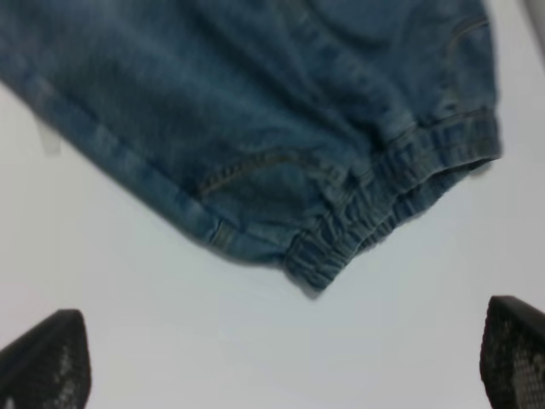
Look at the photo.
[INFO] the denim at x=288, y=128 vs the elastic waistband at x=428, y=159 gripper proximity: The denim.
